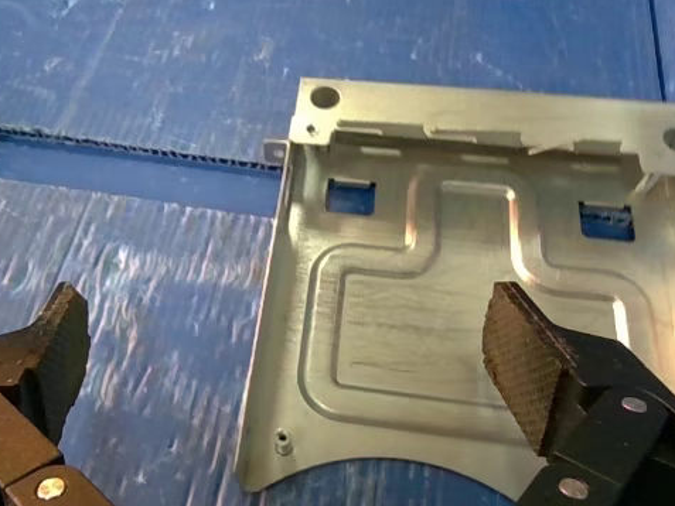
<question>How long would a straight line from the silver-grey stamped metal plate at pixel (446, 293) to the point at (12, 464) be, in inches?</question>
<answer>4.7 inches</answer>
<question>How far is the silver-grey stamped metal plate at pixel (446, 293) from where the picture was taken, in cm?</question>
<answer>17.1 centimetres</answer>
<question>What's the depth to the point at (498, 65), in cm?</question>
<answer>21.6 centimetres</answer>
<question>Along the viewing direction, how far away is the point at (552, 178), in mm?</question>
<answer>188 millimetres</answer>
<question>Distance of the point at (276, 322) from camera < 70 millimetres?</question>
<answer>nope</answer>
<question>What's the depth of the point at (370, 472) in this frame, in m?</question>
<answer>0.148 metres</answer>
